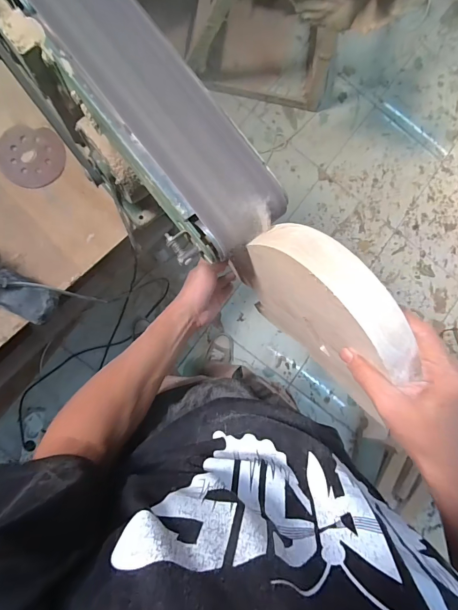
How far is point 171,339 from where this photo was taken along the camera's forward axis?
18.78 inches

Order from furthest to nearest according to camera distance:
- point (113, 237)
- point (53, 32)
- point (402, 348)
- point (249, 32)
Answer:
point (249, 32) > point (113, 237) > point (53, 32) > point (402, 348)

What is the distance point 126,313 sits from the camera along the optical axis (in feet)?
4.373

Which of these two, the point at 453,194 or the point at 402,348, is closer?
the point at 402,348

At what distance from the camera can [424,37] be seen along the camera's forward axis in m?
1.501

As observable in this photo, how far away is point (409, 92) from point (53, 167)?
61.06 inches

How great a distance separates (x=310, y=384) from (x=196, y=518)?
1.231 m

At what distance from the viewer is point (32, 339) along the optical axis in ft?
3.780

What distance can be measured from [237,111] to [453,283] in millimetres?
1149

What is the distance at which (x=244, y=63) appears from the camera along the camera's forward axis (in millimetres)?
1387

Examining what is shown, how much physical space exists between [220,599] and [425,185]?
1.696m

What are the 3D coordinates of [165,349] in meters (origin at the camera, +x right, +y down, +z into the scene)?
(-0.085, 0.057, 0.467)

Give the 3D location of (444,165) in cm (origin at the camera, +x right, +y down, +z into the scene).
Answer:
(92.0, -60.3, 150.5)

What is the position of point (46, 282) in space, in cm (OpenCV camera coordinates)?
(-33.4, -4.2, 62.6)

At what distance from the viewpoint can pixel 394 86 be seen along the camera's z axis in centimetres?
148.5

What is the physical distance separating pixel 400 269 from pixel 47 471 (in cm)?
153.0

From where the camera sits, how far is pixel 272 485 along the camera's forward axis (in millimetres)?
296

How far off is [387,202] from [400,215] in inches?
3.01

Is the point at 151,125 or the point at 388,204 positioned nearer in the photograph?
the point at 151,125

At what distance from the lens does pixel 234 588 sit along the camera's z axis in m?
0.183

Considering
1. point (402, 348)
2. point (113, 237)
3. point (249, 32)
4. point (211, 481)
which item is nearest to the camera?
point (211, 481)

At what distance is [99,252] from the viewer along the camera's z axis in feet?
2.095
